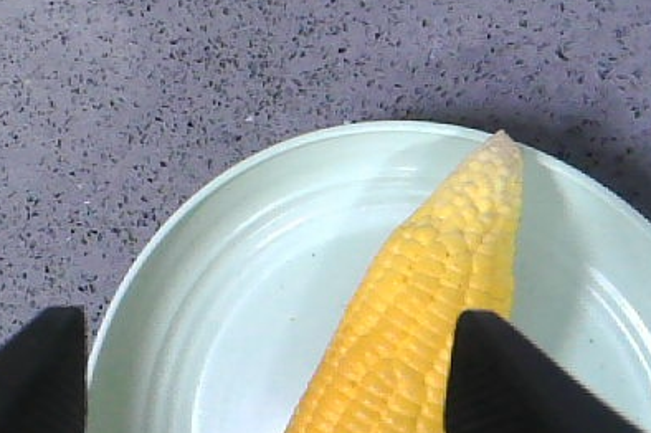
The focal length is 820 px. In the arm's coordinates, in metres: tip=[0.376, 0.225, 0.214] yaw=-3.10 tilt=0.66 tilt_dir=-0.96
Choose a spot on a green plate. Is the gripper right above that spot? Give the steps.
Green plate: pixel (223, 314)
Going straight down, the gripper lands at: (406, 350)
Gap right in the picture ~ -0.067 m
Gap up in the picture ~ 0.007 m
Picture right, in the arm's axes = (cos(yaw), sin(yaw)) = (cos(-3.10), sin(-3.10)) = (-0.999, -0.042)
Picture up, in the arm's axes = (-sin(yaw), cos(yaw)) = (0.042, -0.999)
Move = gap right * picture right + gap up * picture up = -0.067 * (-0.999, -0.042) + 0.007 * (0.042, -0.999) = (0.067, -0.004) m
New position = tip + move = (0.376, 0.225) + (0.067, -0.004) = (0.443, 0.221) m
Distance to move = sqrt(0.067**2 + (-0.004)**2) = 0.067 m
Lined up (within 0.02 m)? 0.067 >= 0.02, so no
